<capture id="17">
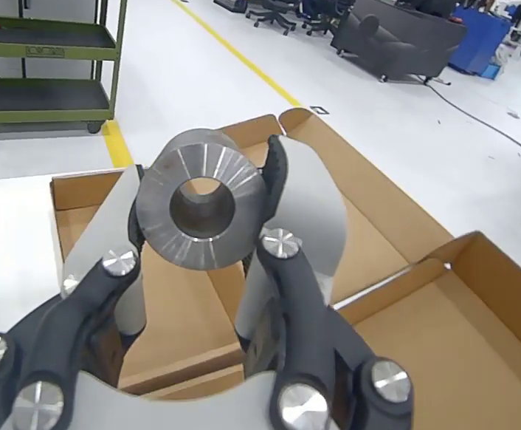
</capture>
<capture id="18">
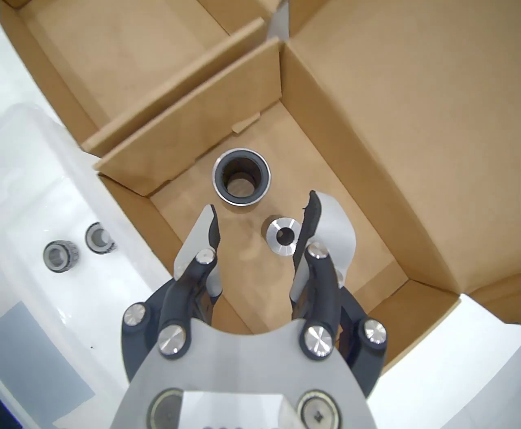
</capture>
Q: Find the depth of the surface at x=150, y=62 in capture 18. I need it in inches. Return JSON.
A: {"estimate_in": 9.2}
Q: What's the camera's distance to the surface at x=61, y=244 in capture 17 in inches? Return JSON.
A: {"estimate_in": 18.2}
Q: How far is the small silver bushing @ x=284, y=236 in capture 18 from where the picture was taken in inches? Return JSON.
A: {"estimate_in": 7.5}
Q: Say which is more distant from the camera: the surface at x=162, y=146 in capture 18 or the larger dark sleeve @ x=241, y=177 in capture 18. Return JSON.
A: {"estimate": "larger dark sleeve @ x=241, y=177 in capture 18"}
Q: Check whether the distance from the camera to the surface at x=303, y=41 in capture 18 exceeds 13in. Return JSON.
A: {"estimate": false}
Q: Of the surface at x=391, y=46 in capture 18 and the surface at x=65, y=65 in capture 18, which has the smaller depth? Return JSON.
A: {"estimate": "surface at x=391, y=46 in capture 18"}
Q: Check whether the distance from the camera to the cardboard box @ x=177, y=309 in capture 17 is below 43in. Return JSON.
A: {"estimate": true}
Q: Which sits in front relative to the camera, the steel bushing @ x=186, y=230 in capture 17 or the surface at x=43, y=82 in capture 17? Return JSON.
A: {"estimate": "steel bushing @ x=186, y=230 in capture 17"}
